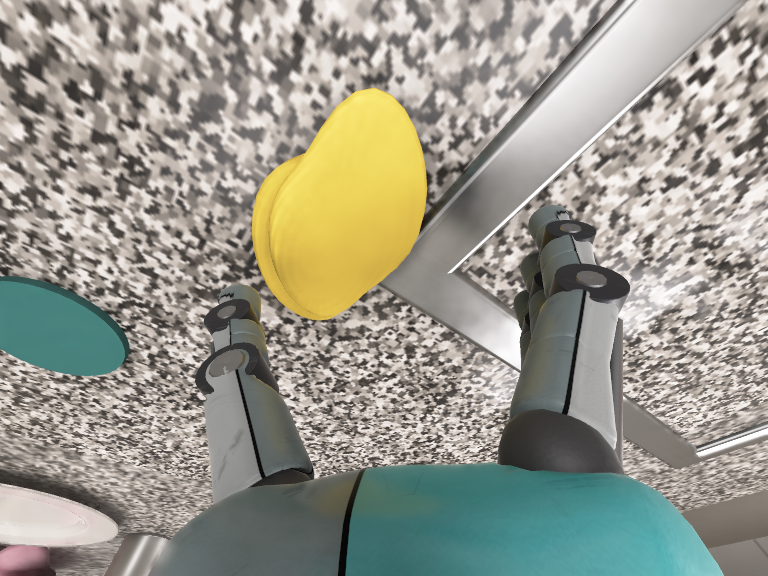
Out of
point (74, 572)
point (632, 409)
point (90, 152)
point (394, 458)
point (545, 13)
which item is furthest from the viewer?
point (74, 572)

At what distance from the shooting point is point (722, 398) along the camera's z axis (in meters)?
0.271

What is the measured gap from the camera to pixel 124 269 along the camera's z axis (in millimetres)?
172

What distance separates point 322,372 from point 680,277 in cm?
26.1

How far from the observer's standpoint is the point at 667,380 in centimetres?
25.2

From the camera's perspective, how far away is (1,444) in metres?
0.288

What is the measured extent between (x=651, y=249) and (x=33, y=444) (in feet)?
1.849

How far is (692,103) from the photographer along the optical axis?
0.129 m

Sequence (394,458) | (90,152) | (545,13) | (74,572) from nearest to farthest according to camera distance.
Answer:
(545,13) < (90,152) < (394,458) < (74,572)

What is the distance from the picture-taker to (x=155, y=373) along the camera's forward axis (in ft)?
0.752

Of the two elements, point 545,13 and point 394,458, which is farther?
point 394,458

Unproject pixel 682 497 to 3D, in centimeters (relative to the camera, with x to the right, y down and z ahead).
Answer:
(44.7, 31.4, 42.5)

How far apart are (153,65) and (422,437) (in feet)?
1.110

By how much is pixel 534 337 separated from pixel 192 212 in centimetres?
17.1

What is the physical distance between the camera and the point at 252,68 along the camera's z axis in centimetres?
11.7

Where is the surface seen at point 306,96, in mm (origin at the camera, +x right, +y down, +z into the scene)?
(-34, -83, 124)

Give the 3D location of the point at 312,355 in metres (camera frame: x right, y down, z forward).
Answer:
(-0.056, 0.053, 0.221)

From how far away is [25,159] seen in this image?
0.444ft

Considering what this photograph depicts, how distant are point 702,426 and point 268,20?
496 millimetres

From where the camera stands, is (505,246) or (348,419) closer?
(505,246)

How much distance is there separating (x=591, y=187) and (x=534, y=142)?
4.6 cm

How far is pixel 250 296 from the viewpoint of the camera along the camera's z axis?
11.6 centimetres

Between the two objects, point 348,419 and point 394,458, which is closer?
point 348,419
